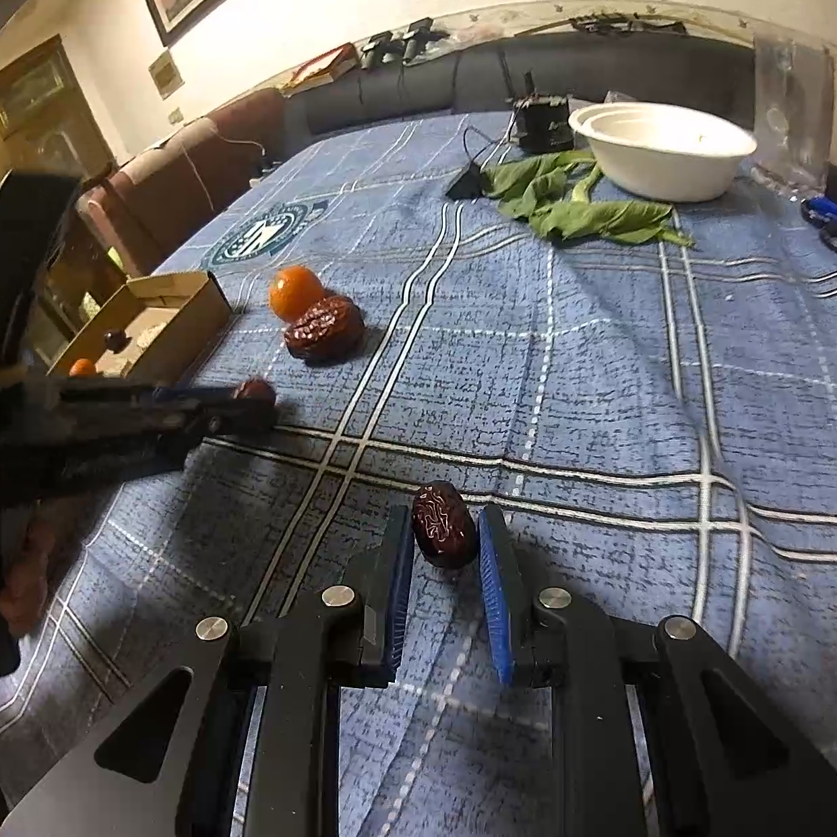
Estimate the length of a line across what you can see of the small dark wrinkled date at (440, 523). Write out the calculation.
Physical size ≈ 2.7 cm
Opposite edges: (423, 487), (462, 567)
Size in the image = √((462 − 423)² + (567 − 487)²) = 89 px
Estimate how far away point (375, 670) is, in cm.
6.5
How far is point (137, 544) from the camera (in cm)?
16.7
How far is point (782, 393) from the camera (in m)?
0.131
